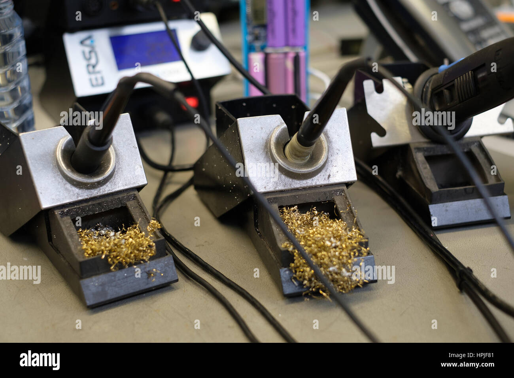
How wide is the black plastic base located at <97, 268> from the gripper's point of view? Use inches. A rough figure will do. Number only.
3

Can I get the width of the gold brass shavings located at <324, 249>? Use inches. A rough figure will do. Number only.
2

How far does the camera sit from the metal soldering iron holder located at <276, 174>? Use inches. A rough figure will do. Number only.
20

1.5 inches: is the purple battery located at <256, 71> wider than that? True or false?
False

